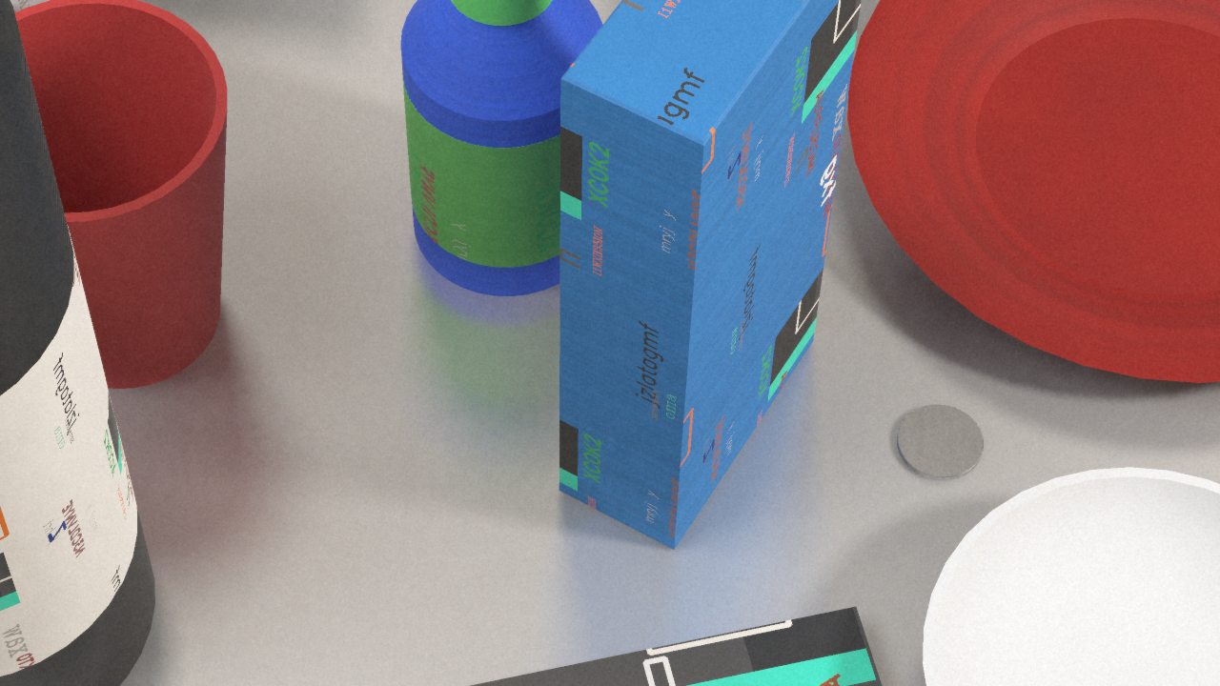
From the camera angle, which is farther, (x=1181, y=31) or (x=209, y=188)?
(x=1181, y=31)

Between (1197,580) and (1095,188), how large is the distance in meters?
0.140

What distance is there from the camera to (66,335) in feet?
2.049

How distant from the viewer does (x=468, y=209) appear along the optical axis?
2.564 feet

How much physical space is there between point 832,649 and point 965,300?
118 mm

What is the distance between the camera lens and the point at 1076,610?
753 millimetres

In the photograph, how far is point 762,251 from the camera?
705 millimetres

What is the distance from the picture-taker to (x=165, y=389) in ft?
2.605

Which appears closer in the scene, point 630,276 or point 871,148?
point 630,276

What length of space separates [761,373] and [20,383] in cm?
23.3

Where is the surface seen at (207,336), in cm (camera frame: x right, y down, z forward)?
(-11.8, -0.2, 79.8)

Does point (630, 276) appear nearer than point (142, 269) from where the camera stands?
Yes

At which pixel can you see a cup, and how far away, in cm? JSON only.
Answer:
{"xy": [121, 147], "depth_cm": 79.1}

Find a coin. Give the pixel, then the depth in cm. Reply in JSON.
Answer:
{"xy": [940, 442], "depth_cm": 78.6}

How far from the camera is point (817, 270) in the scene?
0.770 m

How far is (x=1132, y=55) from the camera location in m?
0.866

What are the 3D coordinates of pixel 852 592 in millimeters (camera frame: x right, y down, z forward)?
(68, 69, 760)

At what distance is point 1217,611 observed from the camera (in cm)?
75.2

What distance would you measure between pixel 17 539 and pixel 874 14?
337 millimetres
